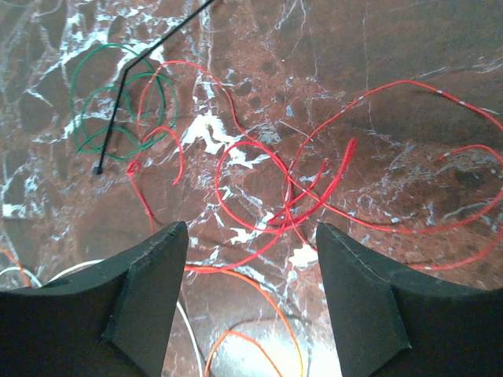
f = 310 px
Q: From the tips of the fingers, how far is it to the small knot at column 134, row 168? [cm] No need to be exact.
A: Roughly 18 centimeters.
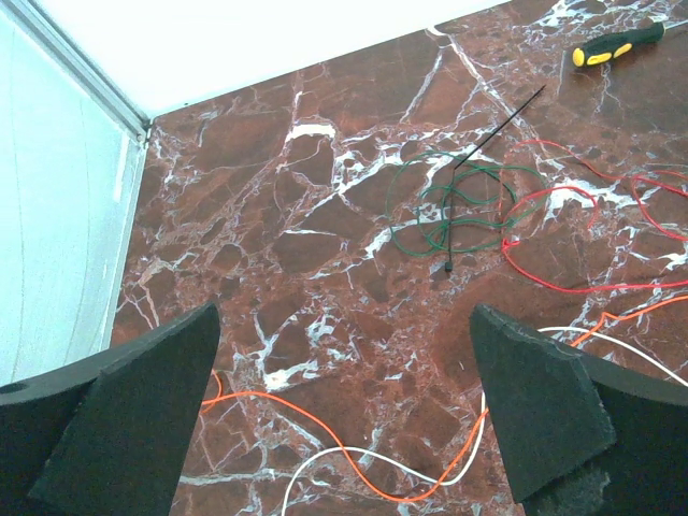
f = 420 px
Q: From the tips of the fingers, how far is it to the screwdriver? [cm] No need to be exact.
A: Roughly 42 centimeters.
